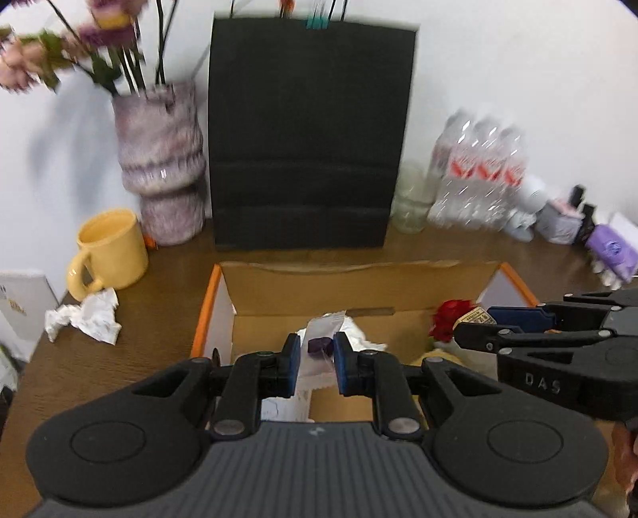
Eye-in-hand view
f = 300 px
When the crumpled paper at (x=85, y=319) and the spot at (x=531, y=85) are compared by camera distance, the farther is the spot at (x=531, y=85).
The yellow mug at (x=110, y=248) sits 30.7 cm from the camera.
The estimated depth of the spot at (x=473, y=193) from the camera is 49.0 cm.
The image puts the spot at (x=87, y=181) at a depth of 44.4 cm.
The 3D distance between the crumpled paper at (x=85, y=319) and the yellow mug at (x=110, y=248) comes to 9.4 cm.
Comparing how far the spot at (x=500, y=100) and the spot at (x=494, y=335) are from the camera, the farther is the spot at (x=500, y=100).
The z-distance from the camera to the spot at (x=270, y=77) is 30.3 cm.
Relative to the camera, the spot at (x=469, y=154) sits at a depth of 44.1 cm.
